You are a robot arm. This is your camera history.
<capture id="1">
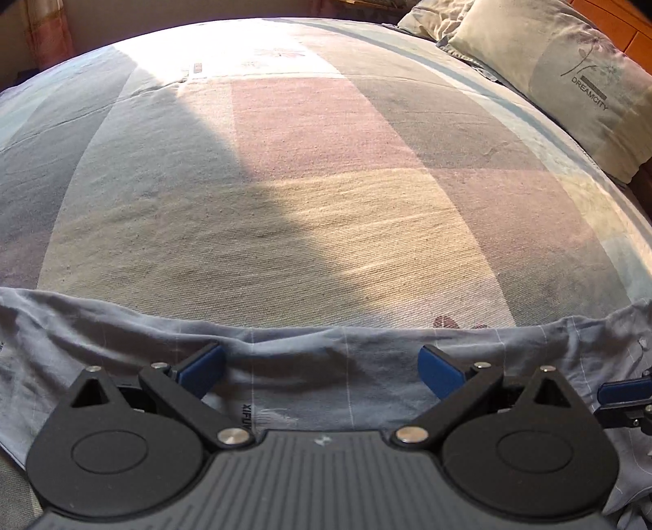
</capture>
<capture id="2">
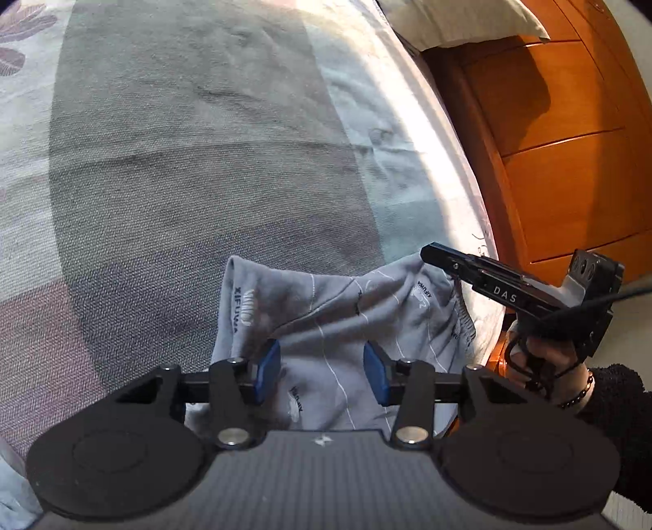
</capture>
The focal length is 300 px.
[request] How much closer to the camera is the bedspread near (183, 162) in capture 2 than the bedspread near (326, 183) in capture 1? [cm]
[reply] 8.8
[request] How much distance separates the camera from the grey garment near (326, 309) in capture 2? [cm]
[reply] 19.5
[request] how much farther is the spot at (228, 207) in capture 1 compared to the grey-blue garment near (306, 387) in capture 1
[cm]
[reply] 6.1
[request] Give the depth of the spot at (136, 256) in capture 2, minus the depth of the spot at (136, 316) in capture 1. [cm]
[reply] -2.6
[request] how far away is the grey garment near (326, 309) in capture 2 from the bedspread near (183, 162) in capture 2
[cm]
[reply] 12.7
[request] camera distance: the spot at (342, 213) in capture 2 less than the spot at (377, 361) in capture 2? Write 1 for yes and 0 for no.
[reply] 0
